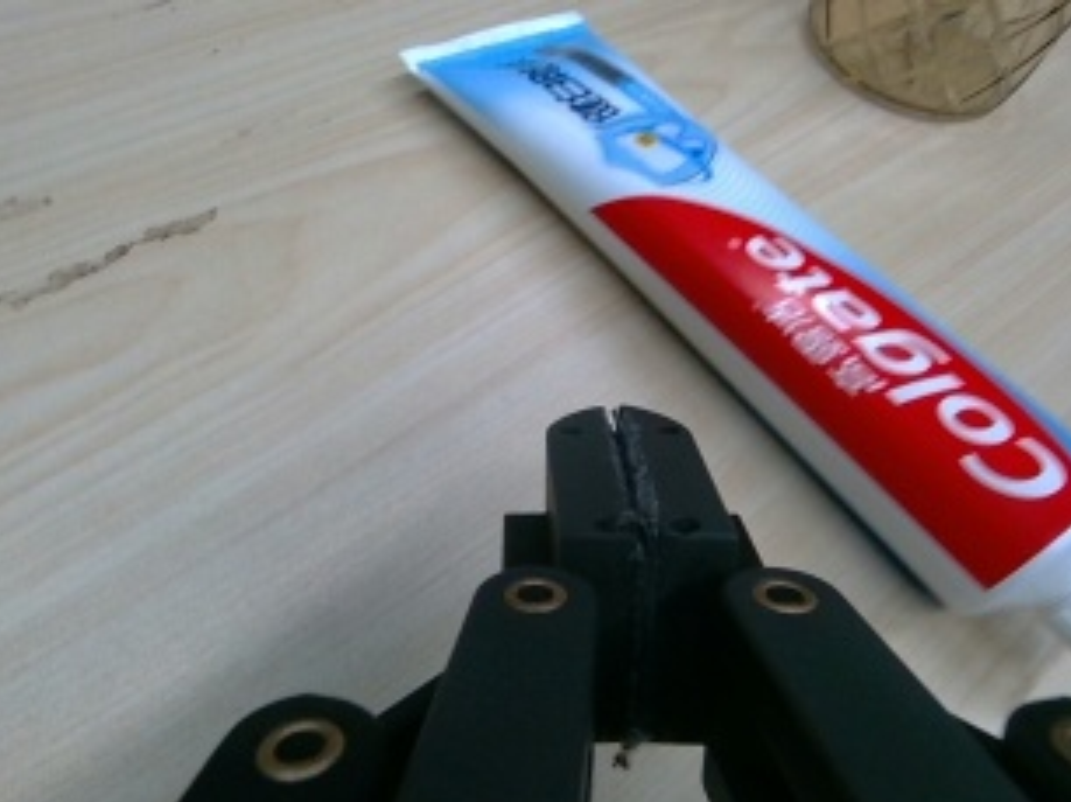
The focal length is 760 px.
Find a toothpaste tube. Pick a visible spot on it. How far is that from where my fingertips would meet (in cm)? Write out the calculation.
Where the fingertips would meet: at (610, 471), depth ≈ 11.4 cm
Toothpaste tube: at (985, 495), depth ≈ 13.1 cm
Forward = object depth - fingertip depth = 13.1 - 11.4 = 1.7 cm
Right of the fingertips ≈ 6.6 cm
Down from the fingertips ≈ 0.5 cm
Straight-line distance = √(forward² + right² + down²) = √(1.7² + 6.6² + 0.5²) = 6.8 cm
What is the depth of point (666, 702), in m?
0.080
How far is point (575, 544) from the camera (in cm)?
7.8
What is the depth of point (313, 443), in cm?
15.1
